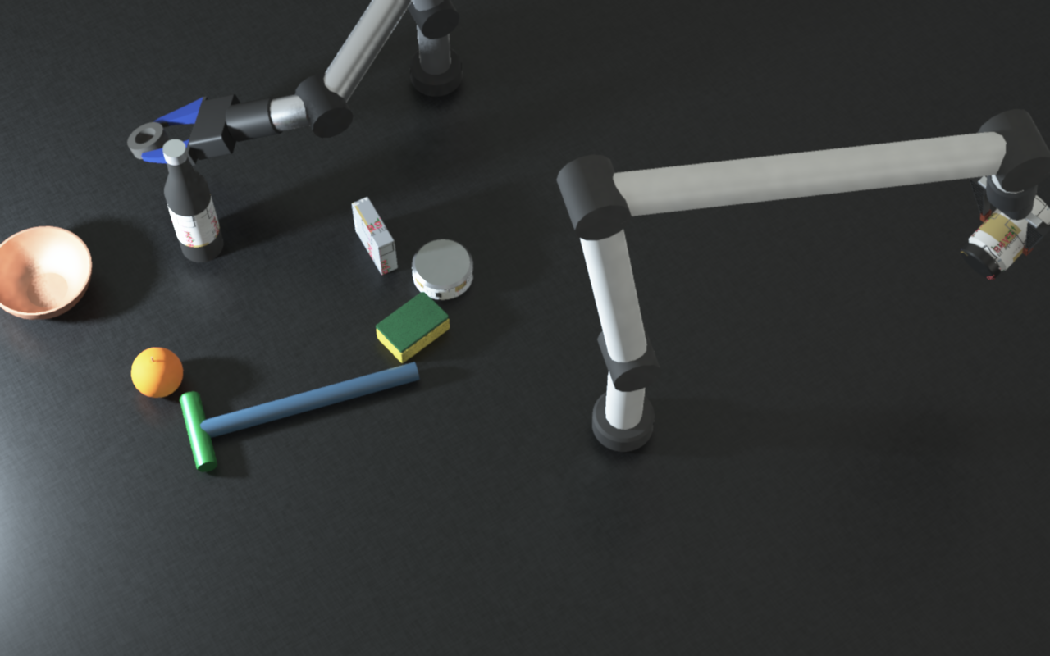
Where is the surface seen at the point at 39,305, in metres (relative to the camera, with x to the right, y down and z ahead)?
(-0.679, -0.032, 2.446)

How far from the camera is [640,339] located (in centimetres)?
212.2

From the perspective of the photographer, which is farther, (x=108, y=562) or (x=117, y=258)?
(x=117, y=258)

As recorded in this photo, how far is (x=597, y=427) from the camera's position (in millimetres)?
2314

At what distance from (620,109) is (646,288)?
31.7 centimetres

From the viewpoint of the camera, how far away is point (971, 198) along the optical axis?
8.329 feet

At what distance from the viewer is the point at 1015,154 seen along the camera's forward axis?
1898 mm

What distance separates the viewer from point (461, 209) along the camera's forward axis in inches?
99.68

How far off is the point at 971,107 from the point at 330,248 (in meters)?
0.980

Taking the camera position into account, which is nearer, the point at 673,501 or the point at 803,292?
the point at 673,501

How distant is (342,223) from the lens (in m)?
2.520

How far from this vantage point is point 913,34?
269.6 centimetres

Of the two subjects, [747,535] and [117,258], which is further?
[117,258]

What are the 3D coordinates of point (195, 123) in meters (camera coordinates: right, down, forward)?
(-0.458, -0.285, 2.433)

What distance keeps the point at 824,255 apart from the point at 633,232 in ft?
0.894

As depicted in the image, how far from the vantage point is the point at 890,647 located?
2191 mm

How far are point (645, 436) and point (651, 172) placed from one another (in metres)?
0.550
